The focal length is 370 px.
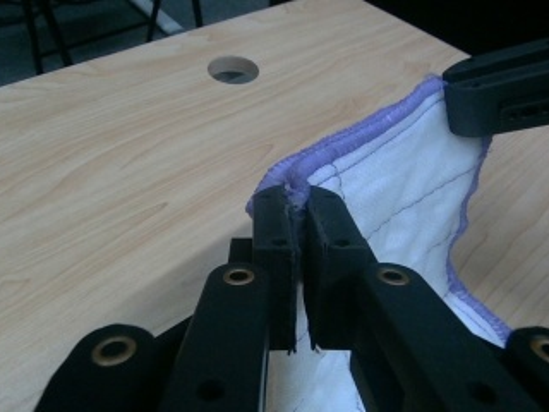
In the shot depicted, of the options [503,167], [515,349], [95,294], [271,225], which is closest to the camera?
[515,349]

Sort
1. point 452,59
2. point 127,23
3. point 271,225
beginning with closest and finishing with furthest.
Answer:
point 271,225 → point 452,59 → point 127,23

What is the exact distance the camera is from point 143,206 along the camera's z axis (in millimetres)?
246

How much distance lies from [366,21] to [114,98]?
32.0 cm

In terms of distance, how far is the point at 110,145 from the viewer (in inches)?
10.98

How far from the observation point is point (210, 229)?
0.24m

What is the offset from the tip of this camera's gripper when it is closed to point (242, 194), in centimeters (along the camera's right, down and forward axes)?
(-2.8, -1.5, 14.9)

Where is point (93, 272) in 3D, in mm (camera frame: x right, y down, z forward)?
(-106, 39, 213)

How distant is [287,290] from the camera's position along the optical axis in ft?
0.26

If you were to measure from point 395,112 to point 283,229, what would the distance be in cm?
7.2

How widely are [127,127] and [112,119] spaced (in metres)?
0.02

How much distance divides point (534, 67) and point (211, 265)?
18.2cm

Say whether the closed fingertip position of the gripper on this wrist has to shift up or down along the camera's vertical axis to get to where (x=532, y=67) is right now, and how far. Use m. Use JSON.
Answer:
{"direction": "up", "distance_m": 0.059}

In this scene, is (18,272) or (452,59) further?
(452,59)

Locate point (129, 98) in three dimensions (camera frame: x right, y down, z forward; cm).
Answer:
(-12.5, -9.3, 31.6)

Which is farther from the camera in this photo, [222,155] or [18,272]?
[222,155]

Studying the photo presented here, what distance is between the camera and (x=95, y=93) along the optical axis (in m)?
0.32

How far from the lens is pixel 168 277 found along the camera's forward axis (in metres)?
0.22

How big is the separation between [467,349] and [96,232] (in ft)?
0.73

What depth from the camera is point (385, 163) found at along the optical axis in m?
0.12

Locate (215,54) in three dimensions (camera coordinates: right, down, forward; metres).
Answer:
(-0.061, -0.155, 0.376)

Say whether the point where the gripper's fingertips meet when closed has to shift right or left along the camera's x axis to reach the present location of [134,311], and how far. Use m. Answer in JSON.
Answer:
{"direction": "left", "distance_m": 0.082}

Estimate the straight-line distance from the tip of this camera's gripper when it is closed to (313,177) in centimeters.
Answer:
2.0

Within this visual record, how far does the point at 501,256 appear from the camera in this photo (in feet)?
0.84

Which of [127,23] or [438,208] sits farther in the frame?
[127,23]

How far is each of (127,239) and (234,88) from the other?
0.590 feet

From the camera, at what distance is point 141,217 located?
0.24 m
